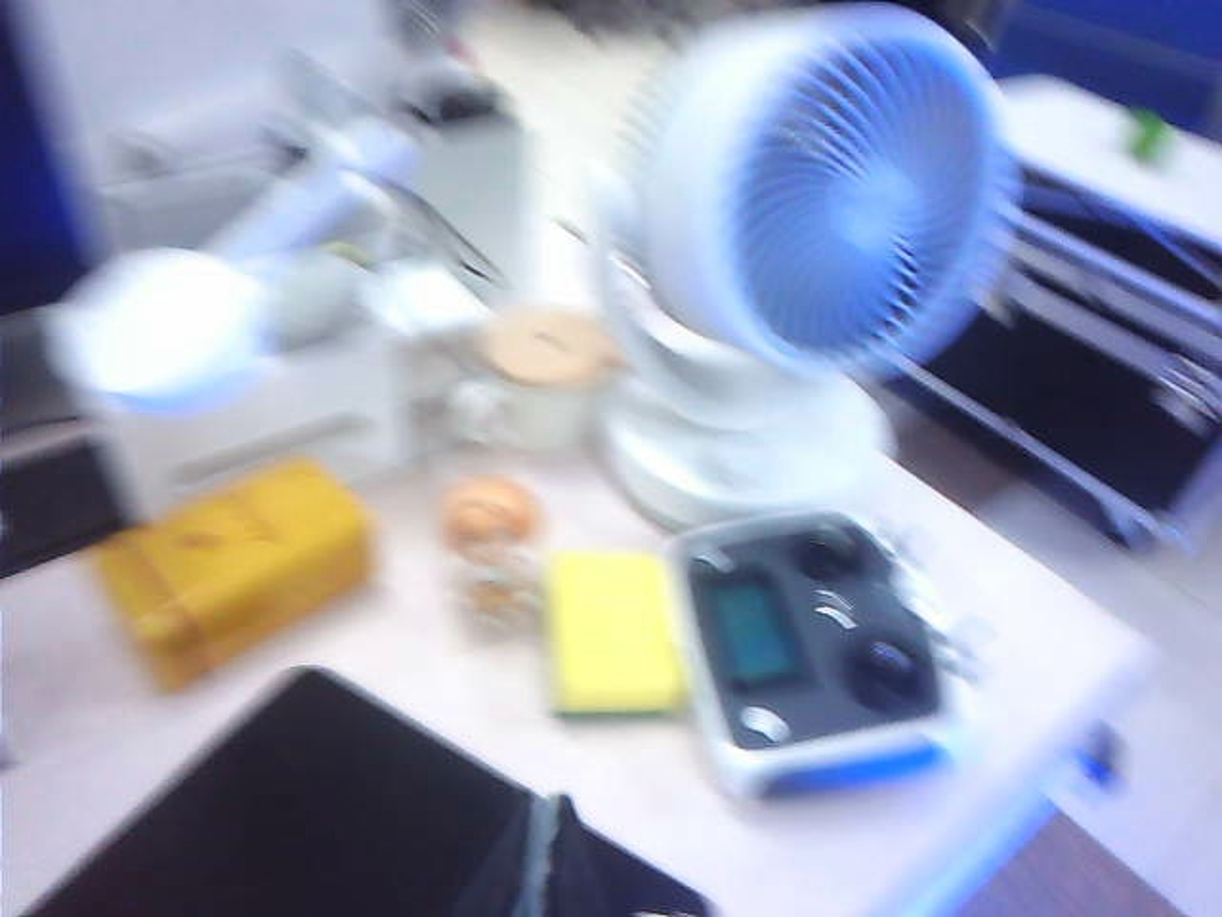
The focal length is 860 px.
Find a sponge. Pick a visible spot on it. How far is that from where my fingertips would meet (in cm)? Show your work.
Where the fingertips would meet: at (542, 808), depth: about 9.5 cm
Sponge: at (613, 633), depth: about 49.7 cm
Forward = object depth - fingertip depth = 49.7 - 9.5 = 40.2 cm
Right of the fingertips: about 0.1 cm
Down from the fingertips: about 6.1 cm
Total distance = sqrt(forward^2 + right^2 + down^2) = sqrt(40.2^2 + 0.1^2 + 6.1^2) = 40.7 cm
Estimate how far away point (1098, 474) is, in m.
1.75
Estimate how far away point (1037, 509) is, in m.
1.85
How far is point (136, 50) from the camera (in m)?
0.60
